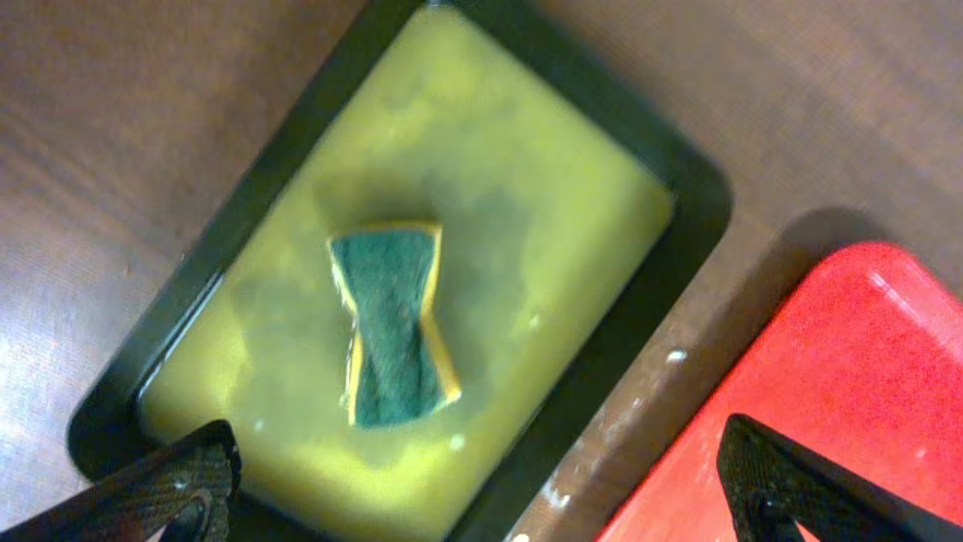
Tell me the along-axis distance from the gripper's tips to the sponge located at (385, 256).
Still 12.8 centimetres.

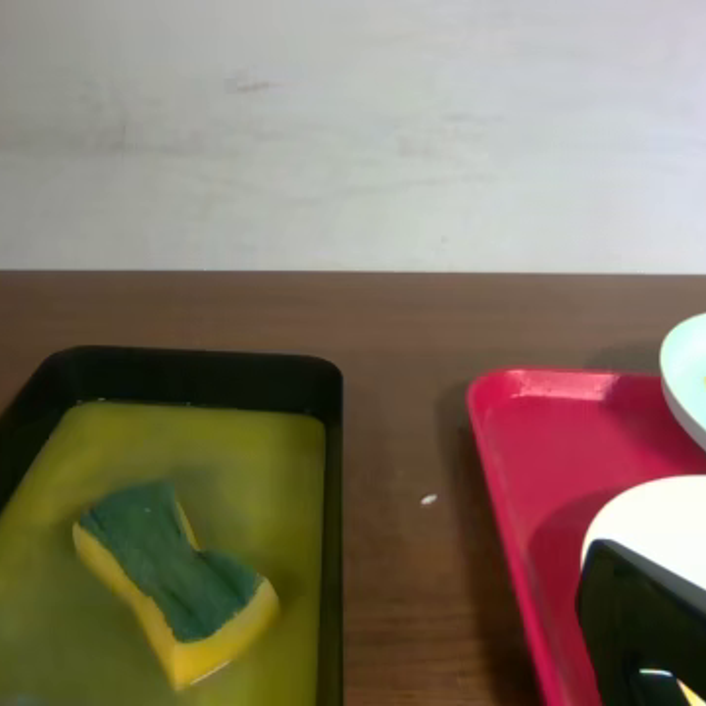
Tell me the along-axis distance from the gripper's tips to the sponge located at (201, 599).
Still 11.9 centimetres.

